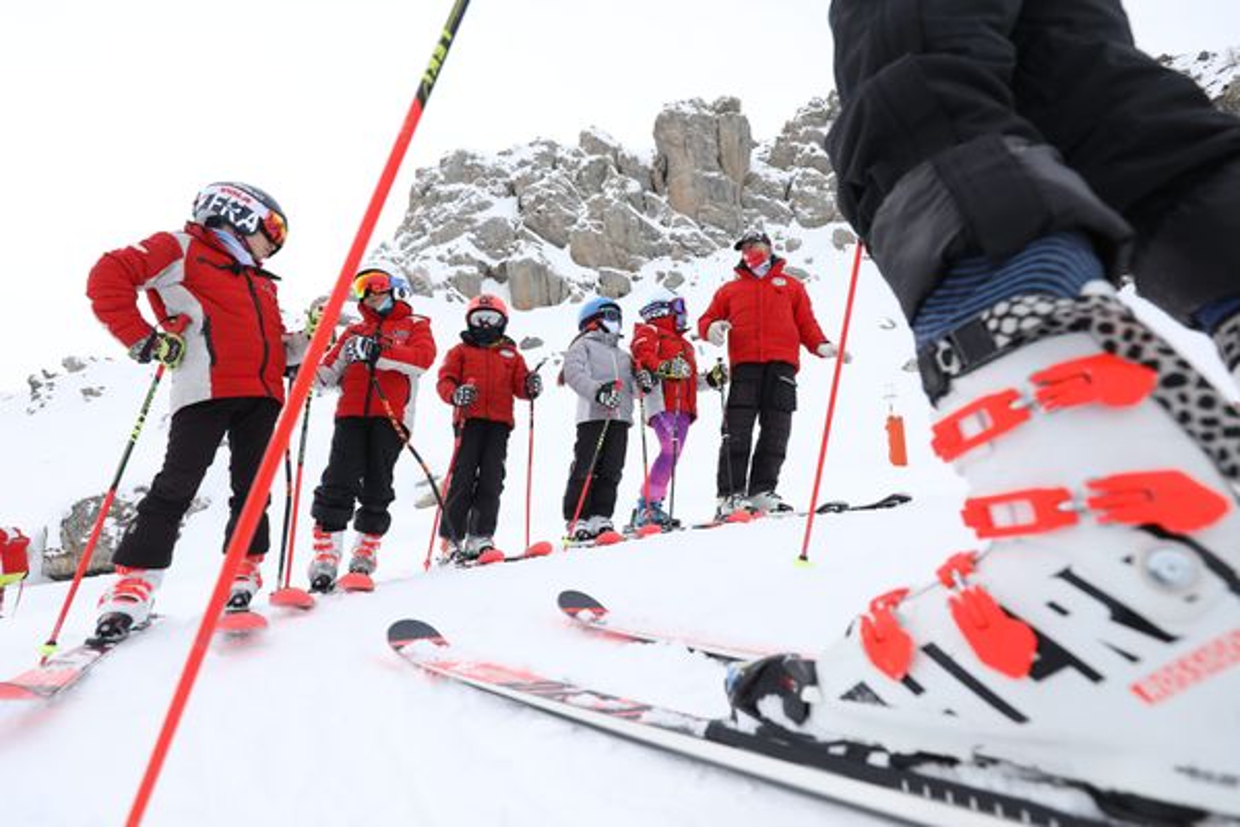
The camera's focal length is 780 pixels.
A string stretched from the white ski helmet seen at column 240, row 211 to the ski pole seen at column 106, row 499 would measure 0.93 meters.
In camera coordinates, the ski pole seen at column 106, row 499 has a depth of 2.29 meters.
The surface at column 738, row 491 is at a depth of 3.67 meters.
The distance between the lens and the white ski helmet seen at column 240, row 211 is 2.33 meters.
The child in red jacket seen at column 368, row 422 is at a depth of 3.04 meters.
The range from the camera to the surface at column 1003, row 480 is 0.80 meters.
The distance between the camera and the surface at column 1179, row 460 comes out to 0.75 meters.
